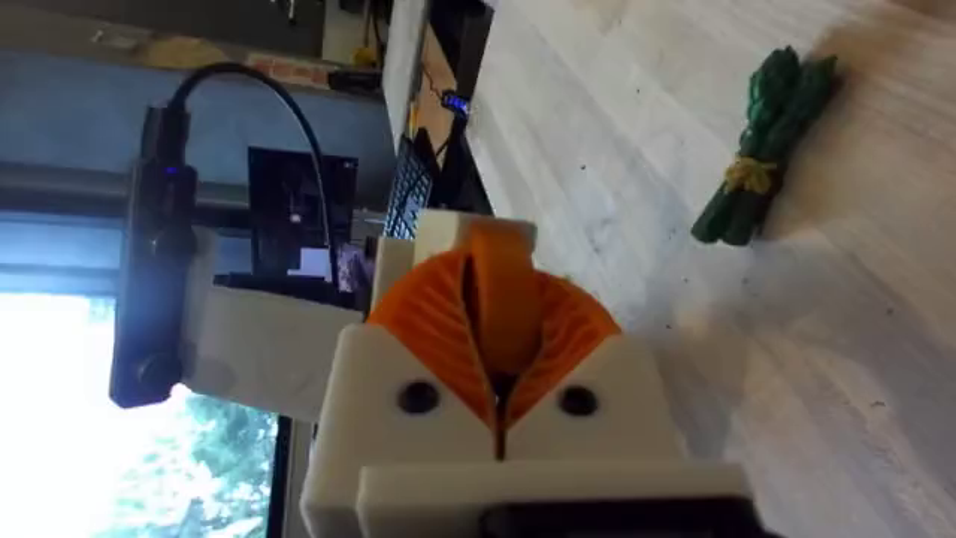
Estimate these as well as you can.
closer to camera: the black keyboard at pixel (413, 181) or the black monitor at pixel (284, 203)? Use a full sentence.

Of the black keyboard at pixel (413, 181) and the black monitor at pixel (284, 203), the camera is closer to the black keyboard.

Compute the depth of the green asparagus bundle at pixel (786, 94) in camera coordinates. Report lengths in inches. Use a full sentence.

The green asparagus bundle at pixel (786, 94) lies at roughly 10.0 in from the camera.

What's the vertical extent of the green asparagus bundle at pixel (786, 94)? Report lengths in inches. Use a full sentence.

The green asparagus bundle at pixel (786, 94) stands 1.0 in high.

